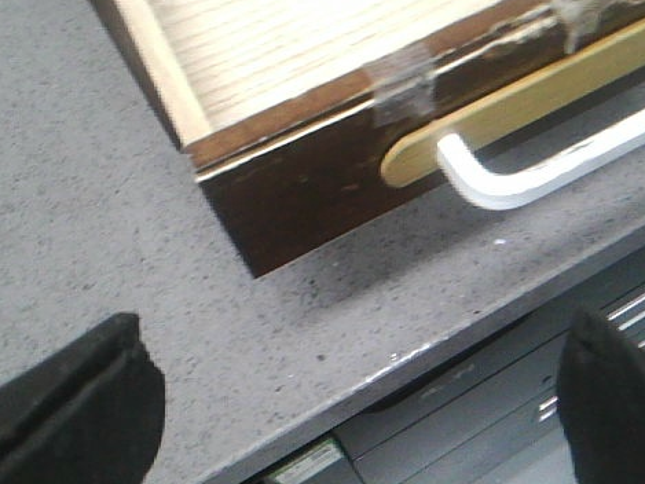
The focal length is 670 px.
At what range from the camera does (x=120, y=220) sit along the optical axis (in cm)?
40.7

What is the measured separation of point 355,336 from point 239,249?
0.142 meters

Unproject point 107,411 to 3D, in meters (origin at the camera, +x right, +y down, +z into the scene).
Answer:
(-0.029, 0.023, 0.094)

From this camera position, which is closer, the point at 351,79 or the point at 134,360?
the point at 134,360

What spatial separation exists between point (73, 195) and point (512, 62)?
30.2cm

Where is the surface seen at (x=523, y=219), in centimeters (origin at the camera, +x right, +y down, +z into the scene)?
(11.1, -1.2, 36.6)

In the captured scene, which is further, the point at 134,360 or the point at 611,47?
the point at 611,47

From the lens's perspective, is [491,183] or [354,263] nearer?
[491,183]

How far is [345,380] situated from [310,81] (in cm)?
15.2

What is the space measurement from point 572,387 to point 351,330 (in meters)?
0.250

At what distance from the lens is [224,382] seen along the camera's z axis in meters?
0.355

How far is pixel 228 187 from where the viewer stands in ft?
0.636

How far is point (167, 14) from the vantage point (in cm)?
31.2

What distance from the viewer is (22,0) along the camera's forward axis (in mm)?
512

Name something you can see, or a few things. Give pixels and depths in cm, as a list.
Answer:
- dark wooden drawer (294,189): 21.1 cm

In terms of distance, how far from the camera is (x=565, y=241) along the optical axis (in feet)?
1.169

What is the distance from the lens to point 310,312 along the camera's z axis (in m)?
0.364

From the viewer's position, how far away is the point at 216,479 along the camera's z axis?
34.7 cm
